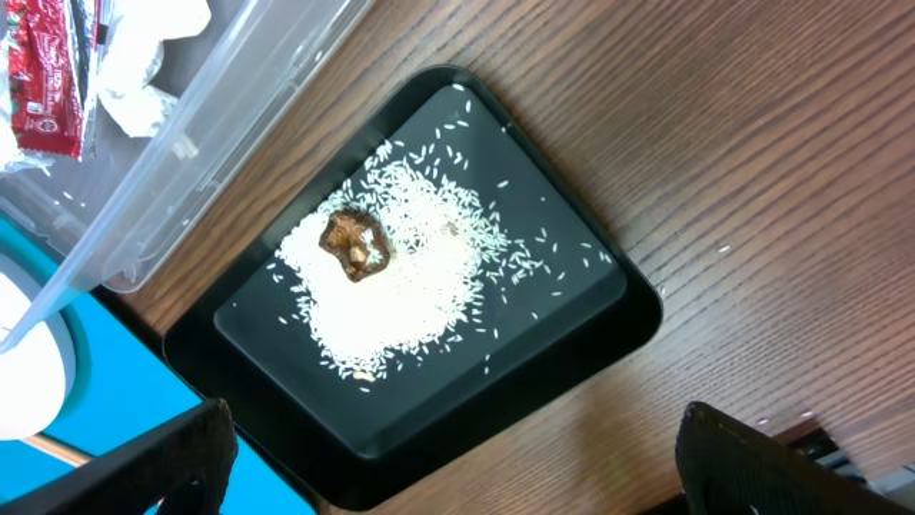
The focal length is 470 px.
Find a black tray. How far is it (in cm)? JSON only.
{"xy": [353, 442], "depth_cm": 36.1}
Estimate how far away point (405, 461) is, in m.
0.34
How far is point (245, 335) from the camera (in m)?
0.34
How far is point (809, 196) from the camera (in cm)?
25.3
